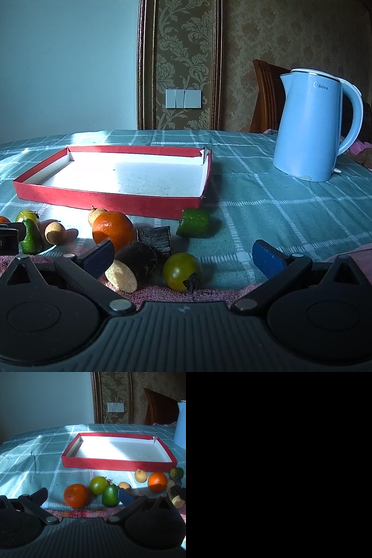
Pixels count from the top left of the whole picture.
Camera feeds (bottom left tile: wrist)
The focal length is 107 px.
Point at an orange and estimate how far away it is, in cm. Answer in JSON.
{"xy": [76, 495], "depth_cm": 16.2}
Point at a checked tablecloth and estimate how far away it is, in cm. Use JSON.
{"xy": [14, 463], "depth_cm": 32.2}
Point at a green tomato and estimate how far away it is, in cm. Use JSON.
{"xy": [98, 485], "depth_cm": 18.2}
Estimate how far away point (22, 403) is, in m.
0.697
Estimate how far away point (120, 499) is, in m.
0.125
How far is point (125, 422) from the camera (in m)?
0.929
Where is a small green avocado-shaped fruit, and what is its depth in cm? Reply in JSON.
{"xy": [110, 494], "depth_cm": 16.1}
